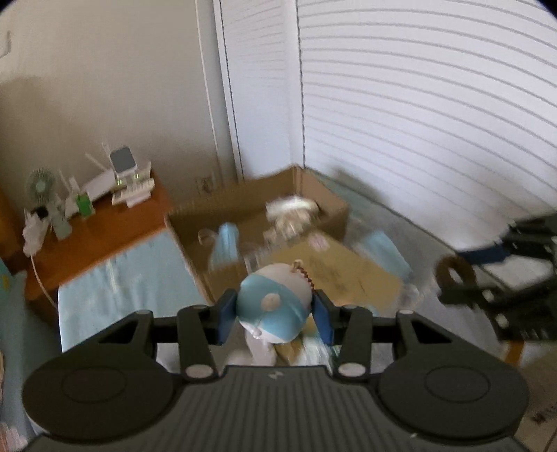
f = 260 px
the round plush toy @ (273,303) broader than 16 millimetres yes
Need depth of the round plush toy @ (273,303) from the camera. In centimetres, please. 13 centimetres
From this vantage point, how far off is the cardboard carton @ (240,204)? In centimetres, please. 41 centimetres
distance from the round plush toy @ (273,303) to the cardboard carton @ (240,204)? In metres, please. 0.30 metres
